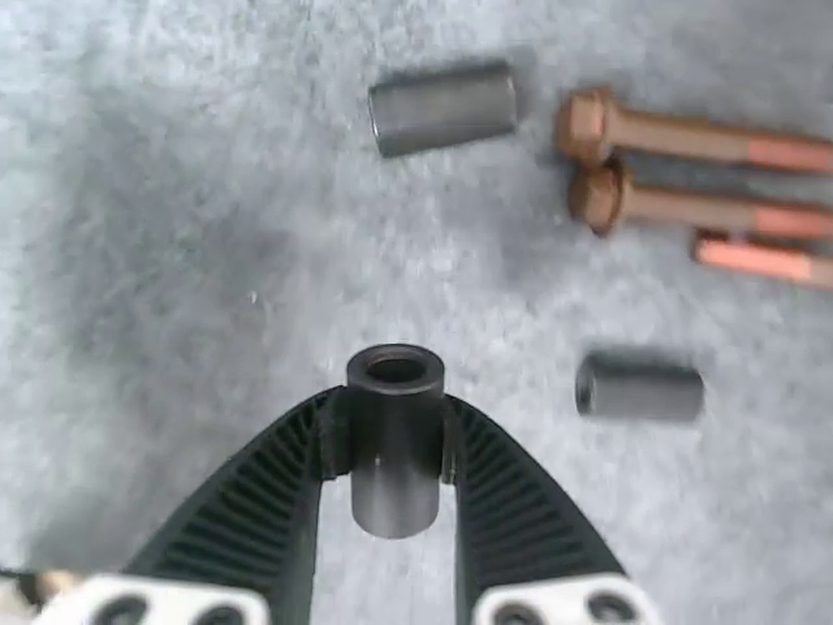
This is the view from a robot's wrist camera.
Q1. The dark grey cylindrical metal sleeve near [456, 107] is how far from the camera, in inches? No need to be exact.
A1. 5in.

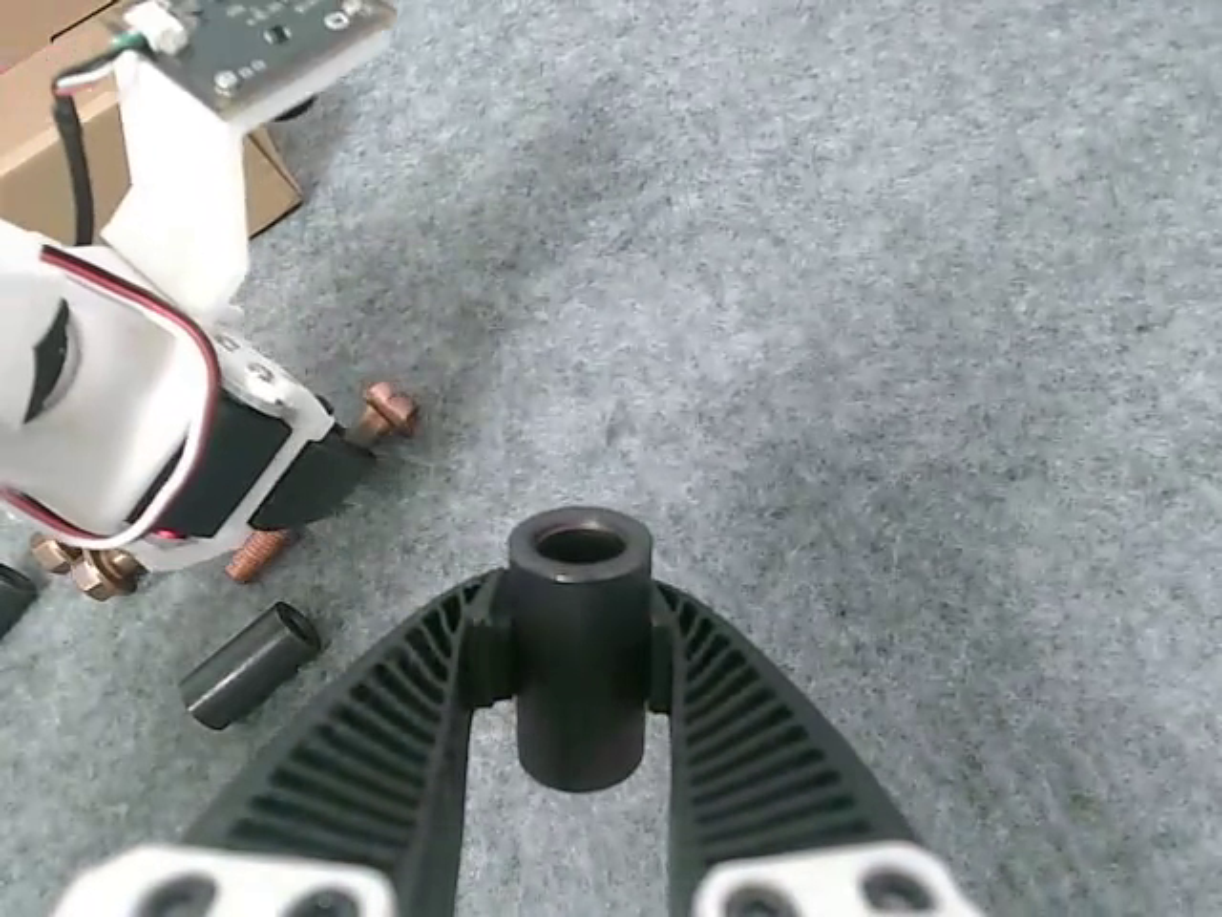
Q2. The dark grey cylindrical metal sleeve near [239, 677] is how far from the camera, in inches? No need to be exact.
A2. 9in.

